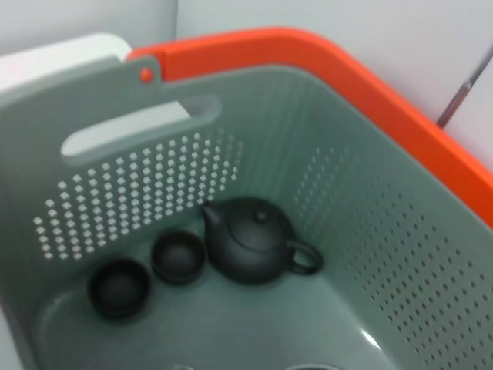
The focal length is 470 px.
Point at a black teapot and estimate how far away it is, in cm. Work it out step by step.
Position in the image: (252, 244)
Endpoints: (255, 198), (269, 281)
Apparent size = sqrt((269 - 255)^2 + (281 - 198)^2) = 84 px
Real size ≈ 7.4 cm
Depth = focal length * real size / apparent size = 470 * 7.4 / 84 = 41.4 cm
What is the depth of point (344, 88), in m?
0.325
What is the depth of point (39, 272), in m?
0.345
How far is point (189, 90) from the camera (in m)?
0.312
